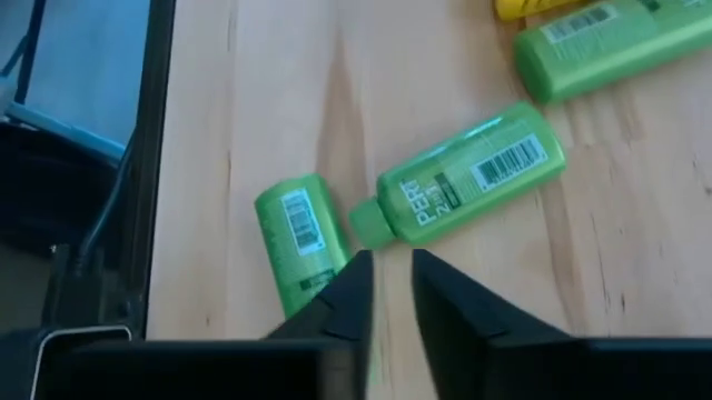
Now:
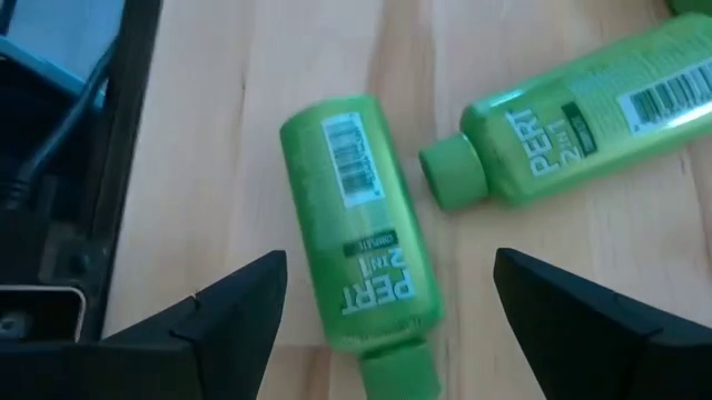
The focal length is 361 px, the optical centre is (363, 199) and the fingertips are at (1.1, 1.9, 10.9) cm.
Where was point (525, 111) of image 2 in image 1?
[412, 181]
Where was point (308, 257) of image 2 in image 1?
[279, 290]
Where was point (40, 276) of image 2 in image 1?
[99, 318]
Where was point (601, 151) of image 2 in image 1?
[463, 205]
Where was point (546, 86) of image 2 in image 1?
[426, 161]
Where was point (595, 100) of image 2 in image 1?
[456, 170]
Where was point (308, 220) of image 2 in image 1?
[276, 265]
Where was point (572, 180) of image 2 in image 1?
[446, 226]
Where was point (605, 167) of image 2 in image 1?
[469, 214]
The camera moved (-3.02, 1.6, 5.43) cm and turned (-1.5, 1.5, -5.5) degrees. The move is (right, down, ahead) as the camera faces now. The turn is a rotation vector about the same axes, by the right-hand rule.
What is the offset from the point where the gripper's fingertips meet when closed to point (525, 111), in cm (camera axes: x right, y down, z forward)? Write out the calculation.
Match in image 1: (412, 181)
Lens distortion: small
Without the rotation = (412, 181) rotated by (1.5, -1.5, 5.5) degrees = (404, 176)
Disparity in x = 404 - 525 = -121 px
Pixels from centre = 404 - 363 = 41 px
Depth = (focal length · move right - pixels from centre · move ahead) / disparity = (361 · (-3.02) - 41 · 5.43) / (-121) = (-1090.22 - 222.63) / (-121) = -1312.85 / (-121) = 10.8 cm
Right of the camera = (x - centre x) · depth / focal length = (525 - 363) · 10.8 / 361 = 4.8 cm
Down from the camera = (y - centre y) · depth / focal length = (111 - 199) · 10.8 / 361 = -2.6 cm
From the fingertips = (right, down, depth) - fingertips = (4.8, -2.6, 10.8) - (1.1, 1.9, 10.9) = (3.7, -4.5, -0.1) cm
Is that point where the fingertips would close? no
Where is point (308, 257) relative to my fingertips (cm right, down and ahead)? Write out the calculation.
Match in image 1: (279, 290)
Lens distortion: small
Without the rotation = (279, 290) rotated by (1.5, -1.5, 5.5) degrees = (262, 272)
Disparity in x = 262 - 308 = -46 px
Pixels from centre = 262 - 363 = -101 px
Depth = (focal length · move right - pixels from centre · move ahead) / disparity = (361 · (-3.02) - (-101) · 5.43) / (-46) = (-1090.22 - (-548.43)) / (-46) = -541.79 / (-46) = 11.8 cm
Right of the camera = (x - centre x) · depth / focal length = (308 - 363) · 11.8 / 361 = -1.8 cm
Down from the camera = (y - centre y) · depth / focal length = (257 - 199) · 11.8 / 361 = 1.9 cm
From the fingertips = (right, down, depth) - fingertips = (-1.8, 1.9, 11.8) - (1.1, 1.9, 10.9) = (-2.9, 0.0, 0.9) cm
Is that point where the fingertips would close? maybe
